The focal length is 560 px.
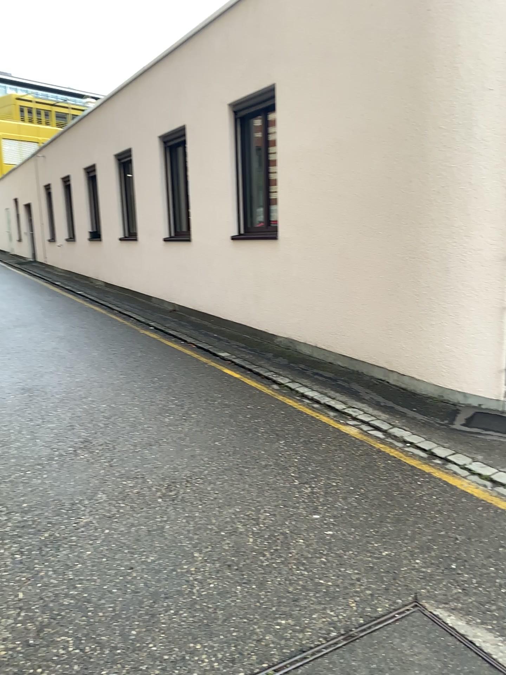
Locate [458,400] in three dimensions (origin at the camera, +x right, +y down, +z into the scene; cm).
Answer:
(175, 60, 474)

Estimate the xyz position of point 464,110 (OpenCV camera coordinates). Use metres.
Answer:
(1.67, -1.73, 4.41)

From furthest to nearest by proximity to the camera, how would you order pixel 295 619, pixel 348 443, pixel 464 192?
pixel 464 192 → pixel 348 443 → pixel 295 619

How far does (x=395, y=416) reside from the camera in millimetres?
4578

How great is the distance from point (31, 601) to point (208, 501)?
1.09 metres

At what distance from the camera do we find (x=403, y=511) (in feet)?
10.2

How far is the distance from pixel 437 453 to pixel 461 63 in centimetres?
301

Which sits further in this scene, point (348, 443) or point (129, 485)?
point (348, 443)

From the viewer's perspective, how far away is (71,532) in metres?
2.82

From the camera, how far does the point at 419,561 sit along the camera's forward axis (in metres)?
2.63

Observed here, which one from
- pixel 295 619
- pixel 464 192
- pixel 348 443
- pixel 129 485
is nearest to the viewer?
pixel 295 619

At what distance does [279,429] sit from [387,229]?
2057mm

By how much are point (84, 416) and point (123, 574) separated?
2140 mm

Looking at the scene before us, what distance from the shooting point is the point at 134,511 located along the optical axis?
3037 mm

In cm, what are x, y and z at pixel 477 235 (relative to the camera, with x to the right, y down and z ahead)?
(181, -77, 450)

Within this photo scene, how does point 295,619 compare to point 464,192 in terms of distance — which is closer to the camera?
point 295,619

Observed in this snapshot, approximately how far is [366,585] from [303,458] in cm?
137

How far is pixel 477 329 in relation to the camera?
459 centimetres

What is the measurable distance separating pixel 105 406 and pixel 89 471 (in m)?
1.24

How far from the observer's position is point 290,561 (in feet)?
8.61

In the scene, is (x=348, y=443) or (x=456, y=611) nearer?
(x=456, y=611)

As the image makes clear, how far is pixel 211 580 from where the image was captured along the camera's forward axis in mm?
2467

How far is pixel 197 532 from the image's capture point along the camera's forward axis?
2850 mm
